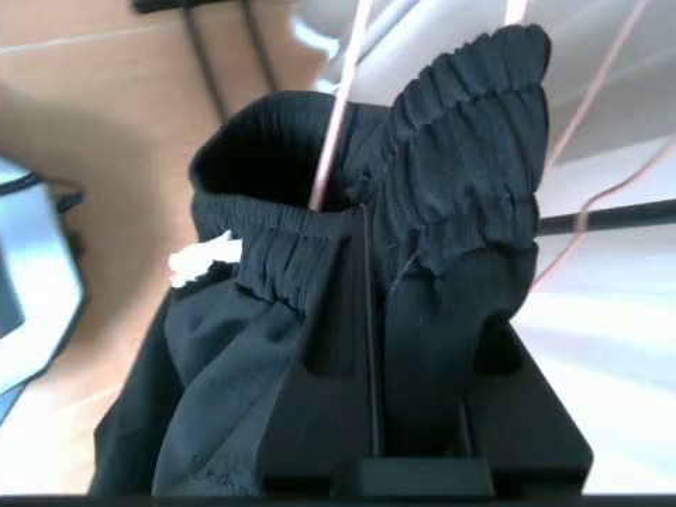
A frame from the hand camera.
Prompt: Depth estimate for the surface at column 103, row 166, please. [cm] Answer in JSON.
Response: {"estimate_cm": 108.6}

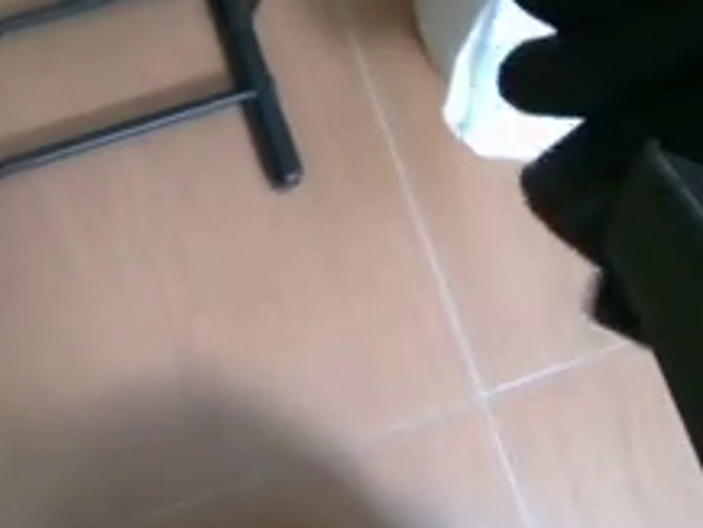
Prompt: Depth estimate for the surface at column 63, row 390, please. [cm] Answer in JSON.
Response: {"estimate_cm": 115.2}

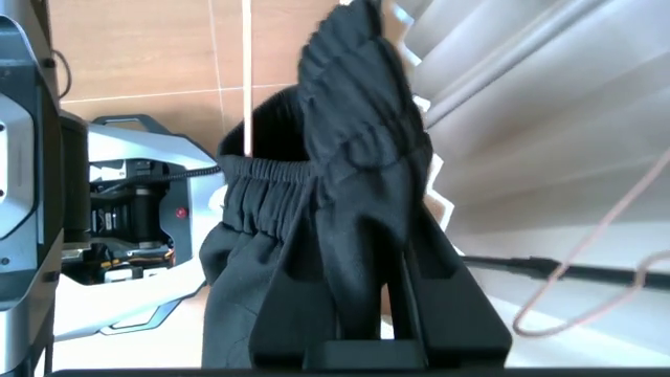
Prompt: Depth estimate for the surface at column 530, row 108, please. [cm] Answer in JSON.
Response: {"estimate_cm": 80.7}

